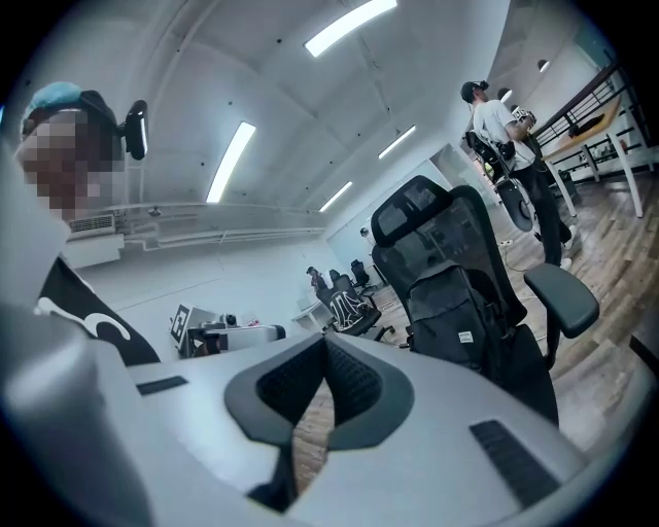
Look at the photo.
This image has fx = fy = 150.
- the surface at (253, 281) camera depth (centimetres): 317
- the surface at (199, 235) camera distance (centimetres): 225
- farther object (the surface at (195, 183) | the surface at (293, 240)): surface at (293, 240)
- sensor-to-surface at (458, 178) distance (centimetres): 340
- the surface at (199, 235)–the surface at (359, 218) distance (centimetres): 445
